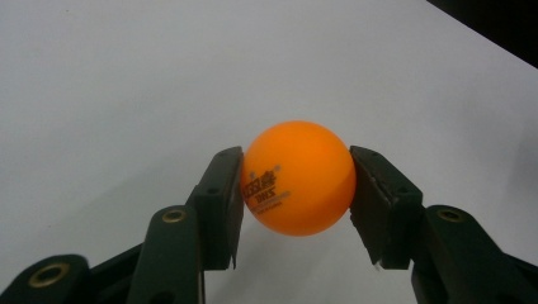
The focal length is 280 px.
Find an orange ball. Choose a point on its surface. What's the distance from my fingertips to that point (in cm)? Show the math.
Where the fingertips would meet: at (294, 167), depth ≈ 11.2 cm
Orange ball: at (297, 174), depth ≈ 6.9 cm
Forward = object depth - fingertip depth = 6.9 - 11.2 = -4.3 cm
Right of the fingertips ≈ -0.3 cm
Down from the fingertips ≈ -0.1 cm
Straight-line distance = √(forward² + right² + down²) = √((-4.3)² + (-0.3)² + (-0.1)²) = 4.3 cm
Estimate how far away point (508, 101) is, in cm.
29.1
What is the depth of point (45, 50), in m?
0.18
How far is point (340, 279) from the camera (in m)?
0.15
